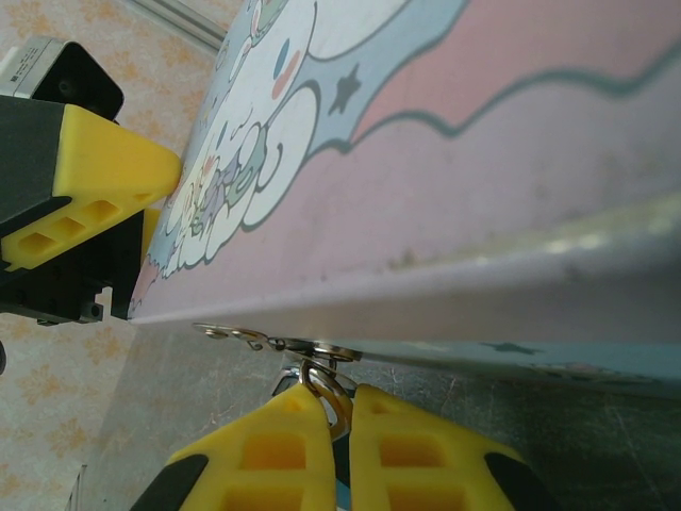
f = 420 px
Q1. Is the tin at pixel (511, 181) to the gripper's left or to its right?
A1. Hmm, right.

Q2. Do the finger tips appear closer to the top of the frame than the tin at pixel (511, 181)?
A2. No.

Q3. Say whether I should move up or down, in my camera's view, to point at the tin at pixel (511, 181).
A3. Up, in the image.

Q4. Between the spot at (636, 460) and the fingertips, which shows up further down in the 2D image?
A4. The spot at (636, 460) is further down in the 2D image.

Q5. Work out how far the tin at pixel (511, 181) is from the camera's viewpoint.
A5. It's 2.9 centimeters away.

